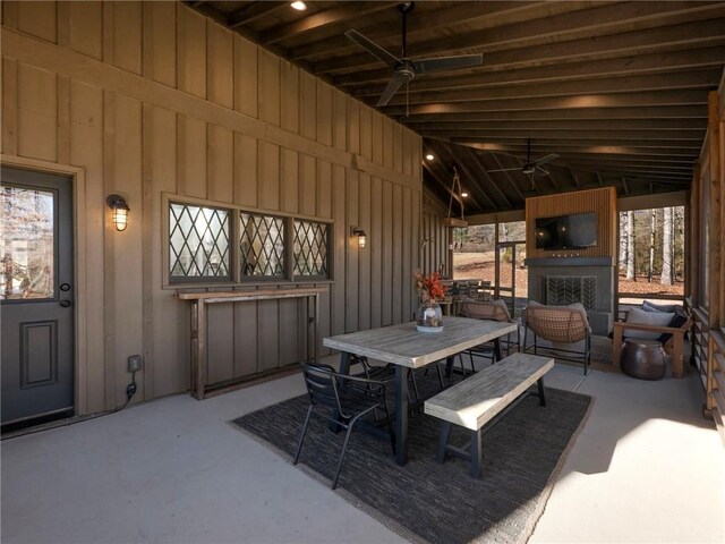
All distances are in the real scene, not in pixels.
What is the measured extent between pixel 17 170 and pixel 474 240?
60.2ft

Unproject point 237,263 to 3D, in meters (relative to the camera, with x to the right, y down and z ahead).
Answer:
(-1.55, -0.11, 4.36)

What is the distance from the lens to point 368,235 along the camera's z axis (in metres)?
6.40

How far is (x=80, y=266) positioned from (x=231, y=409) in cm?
191

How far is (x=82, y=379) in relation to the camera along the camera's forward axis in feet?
10.6

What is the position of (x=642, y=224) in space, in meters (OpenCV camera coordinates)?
(9.82, -1.65, 12.30)

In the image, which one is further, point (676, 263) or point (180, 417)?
point (676, 263)

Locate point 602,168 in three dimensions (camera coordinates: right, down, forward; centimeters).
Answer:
(531, -230, 778)

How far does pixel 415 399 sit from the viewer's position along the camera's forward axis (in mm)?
3672

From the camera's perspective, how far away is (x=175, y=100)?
3.81m

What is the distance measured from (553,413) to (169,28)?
554 cm

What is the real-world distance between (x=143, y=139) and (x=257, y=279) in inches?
78.8

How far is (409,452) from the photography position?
2652 mm

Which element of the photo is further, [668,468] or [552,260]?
[552,260]

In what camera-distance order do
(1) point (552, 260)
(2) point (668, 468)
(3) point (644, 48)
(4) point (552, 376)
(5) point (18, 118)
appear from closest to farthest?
(2) point (668, 468)
(5) point (18, 118)
(3) point (644, 48)
(4) point (552, 376)
(1) point (552, 260)

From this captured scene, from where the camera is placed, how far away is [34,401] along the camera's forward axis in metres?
3.03

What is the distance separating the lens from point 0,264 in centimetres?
291

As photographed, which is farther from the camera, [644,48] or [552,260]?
[552,260]

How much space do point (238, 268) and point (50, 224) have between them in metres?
1.79

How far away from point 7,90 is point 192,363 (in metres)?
2.87

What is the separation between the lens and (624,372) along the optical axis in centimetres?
452

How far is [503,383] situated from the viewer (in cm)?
273

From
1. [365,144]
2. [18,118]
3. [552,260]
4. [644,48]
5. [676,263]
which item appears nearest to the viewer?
[18,118]
